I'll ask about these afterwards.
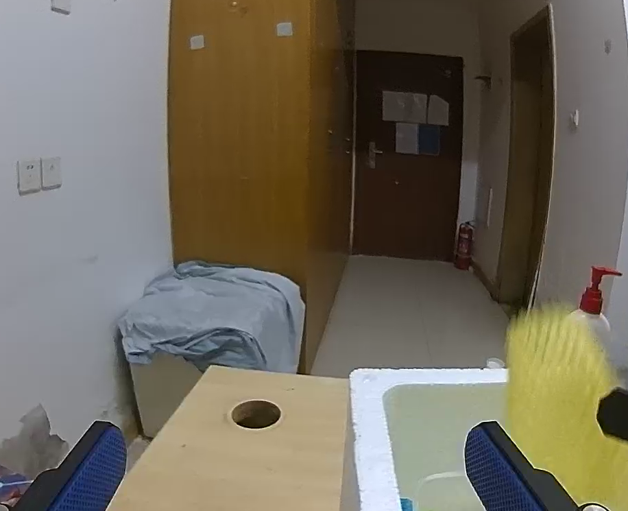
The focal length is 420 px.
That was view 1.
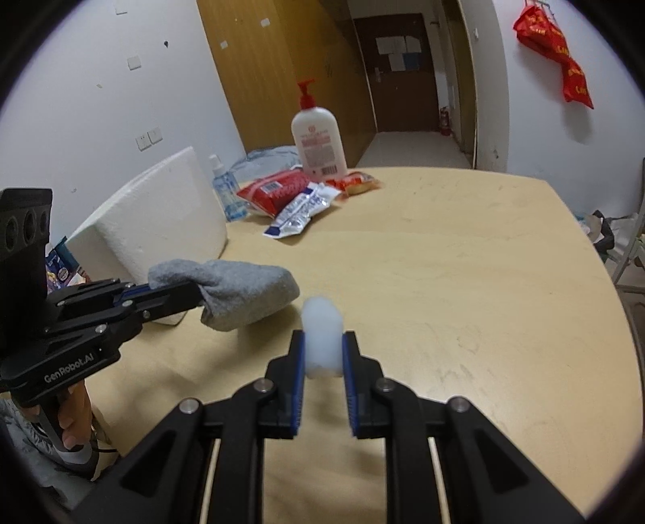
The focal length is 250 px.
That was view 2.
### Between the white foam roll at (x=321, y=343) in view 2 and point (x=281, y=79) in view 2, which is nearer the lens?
white foam roll at (x=321, y=343) in view 2

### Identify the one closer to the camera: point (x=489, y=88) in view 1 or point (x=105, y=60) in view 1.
point (x=105, y=60) in view 1

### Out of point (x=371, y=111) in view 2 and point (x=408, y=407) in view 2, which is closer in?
point (x=408, y=407) in view 2

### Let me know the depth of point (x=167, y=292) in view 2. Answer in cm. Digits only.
12.8

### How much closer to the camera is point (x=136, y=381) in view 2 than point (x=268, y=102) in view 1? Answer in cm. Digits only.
135.2

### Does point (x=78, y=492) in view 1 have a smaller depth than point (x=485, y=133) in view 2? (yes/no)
yes

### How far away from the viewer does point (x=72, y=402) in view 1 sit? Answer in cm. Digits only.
108.1

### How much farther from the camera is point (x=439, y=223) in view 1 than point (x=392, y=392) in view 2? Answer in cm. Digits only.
397.3

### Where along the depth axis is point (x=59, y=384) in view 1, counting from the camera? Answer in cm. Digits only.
102.9

